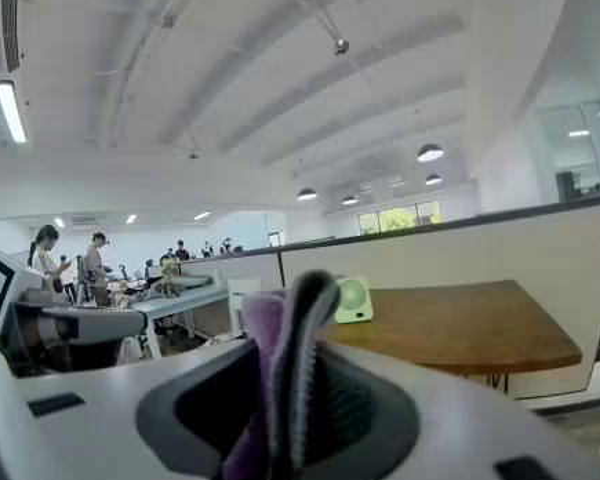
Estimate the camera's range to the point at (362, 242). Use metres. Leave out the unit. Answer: 1.08
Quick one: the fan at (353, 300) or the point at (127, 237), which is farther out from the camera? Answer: point at (127, 237)
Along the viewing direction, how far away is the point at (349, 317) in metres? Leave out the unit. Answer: 0.70
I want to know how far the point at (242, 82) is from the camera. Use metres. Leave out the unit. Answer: 2.85
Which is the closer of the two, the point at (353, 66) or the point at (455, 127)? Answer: point at (353, 66)
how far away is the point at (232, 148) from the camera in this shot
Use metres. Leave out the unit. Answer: 4.48
